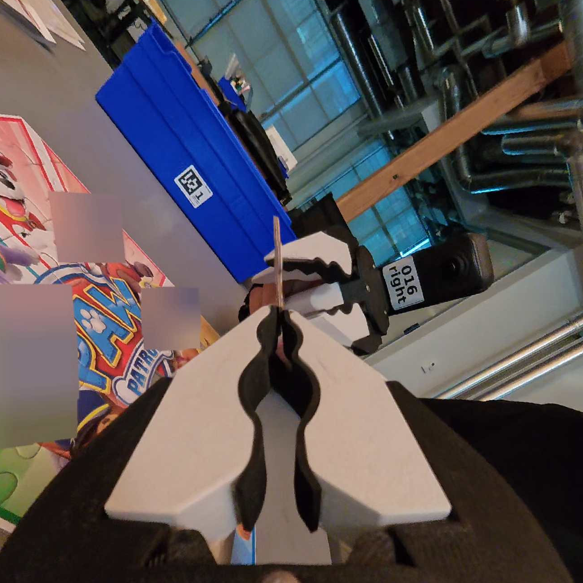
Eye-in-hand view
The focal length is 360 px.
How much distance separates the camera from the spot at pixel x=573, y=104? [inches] Somewhere near 93.6 inches.
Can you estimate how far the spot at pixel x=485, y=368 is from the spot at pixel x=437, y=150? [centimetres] About 183.0 centimetres apart.
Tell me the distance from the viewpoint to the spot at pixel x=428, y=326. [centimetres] I'd estimate 318.7 centimetres.
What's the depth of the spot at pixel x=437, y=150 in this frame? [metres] It's about 2.890 metres away.
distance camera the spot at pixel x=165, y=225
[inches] Around 15.6 inches.
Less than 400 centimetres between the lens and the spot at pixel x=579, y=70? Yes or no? yes
